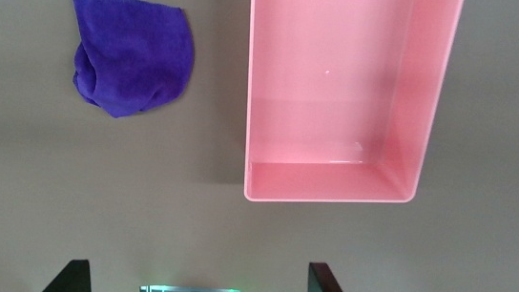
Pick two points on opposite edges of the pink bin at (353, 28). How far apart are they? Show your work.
Physical size ≈ 25.3 cm
Opposite edges: (249, 72), (442, 78)
Apparent size = sqrt((442 - 249)^2 + (78 - 72)^2) = 193 px
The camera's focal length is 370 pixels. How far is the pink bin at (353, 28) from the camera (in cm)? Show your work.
Distance from the camera = focal length * physical size / apparent size = 370 * 25.3 / 193 = 48.5 cm
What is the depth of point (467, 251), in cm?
67.5
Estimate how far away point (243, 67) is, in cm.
54.4
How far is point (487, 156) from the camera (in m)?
0.600
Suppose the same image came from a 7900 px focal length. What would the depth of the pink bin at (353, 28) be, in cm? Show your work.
Distance from the camera = focal length * physical size / apparent size = 7900 * 25.3 / 193 = 1035.6 cm
